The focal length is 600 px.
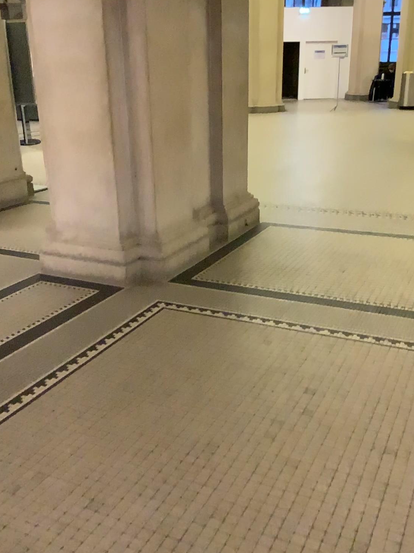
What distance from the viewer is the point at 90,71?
3.74m

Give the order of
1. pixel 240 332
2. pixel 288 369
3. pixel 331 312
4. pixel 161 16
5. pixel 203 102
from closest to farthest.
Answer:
1. pixel 288 369
2. pixel 240 332
3. pixel 331 312
4. pixel 161 16
5. pixel 203 102

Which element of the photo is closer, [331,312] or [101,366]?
[101,366]

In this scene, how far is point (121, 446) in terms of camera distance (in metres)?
2.30

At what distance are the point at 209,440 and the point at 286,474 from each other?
35 centimetres

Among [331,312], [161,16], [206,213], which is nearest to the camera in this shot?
[331,312]

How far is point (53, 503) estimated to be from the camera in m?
1.99

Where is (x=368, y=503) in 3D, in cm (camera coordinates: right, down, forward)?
(53, 75, 196)

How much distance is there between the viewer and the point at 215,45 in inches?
181

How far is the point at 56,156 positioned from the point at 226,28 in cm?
172

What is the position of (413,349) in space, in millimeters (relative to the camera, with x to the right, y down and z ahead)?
(1044, 369, 3017)

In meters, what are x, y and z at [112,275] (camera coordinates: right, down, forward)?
(-0.62, 0.00, 4.00)

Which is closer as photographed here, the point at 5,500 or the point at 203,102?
the point at 5,500

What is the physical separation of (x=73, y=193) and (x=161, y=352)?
154cm

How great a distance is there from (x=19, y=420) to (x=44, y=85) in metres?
2.34

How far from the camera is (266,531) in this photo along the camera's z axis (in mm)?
1848

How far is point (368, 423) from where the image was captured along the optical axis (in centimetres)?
241

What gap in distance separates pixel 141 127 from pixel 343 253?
1770 mm

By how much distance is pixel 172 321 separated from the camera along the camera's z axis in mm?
3424

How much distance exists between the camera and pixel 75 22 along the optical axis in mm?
3678

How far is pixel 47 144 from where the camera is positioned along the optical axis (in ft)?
13.5

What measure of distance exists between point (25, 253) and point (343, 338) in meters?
2.71

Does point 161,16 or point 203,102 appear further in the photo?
point 203,102
